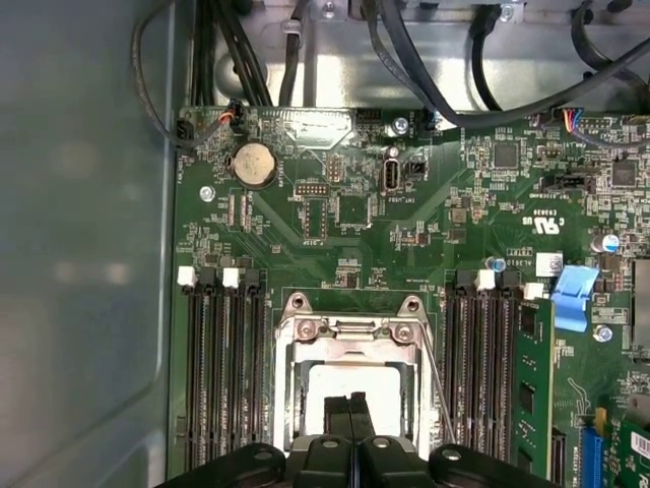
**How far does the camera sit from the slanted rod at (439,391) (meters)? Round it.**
0.19

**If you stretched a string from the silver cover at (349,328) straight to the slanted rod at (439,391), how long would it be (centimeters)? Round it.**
5

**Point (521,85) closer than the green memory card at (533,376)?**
No.

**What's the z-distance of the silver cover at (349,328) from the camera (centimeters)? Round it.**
19

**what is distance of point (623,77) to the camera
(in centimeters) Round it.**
19

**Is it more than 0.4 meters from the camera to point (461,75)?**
No.

